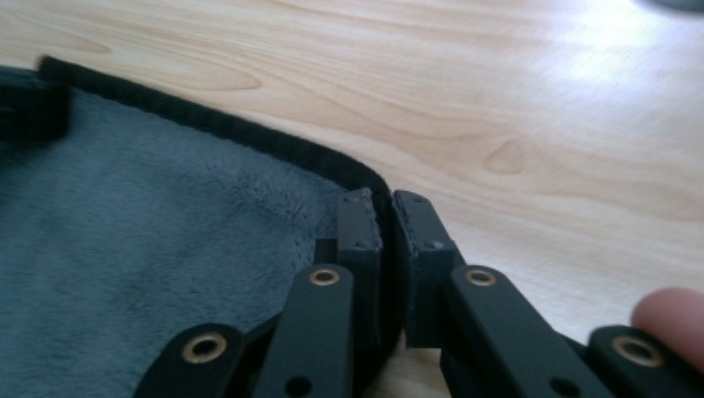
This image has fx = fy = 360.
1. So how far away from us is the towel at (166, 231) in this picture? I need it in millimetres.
111
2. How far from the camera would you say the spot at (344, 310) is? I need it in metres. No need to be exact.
0.06
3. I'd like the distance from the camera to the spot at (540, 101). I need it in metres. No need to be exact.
0.13
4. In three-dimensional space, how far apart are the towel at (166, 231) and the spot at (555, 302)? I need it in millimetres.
116
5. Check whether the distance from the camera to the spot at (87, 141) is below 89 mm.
no
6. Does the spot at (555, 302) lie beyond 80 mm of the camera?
yes
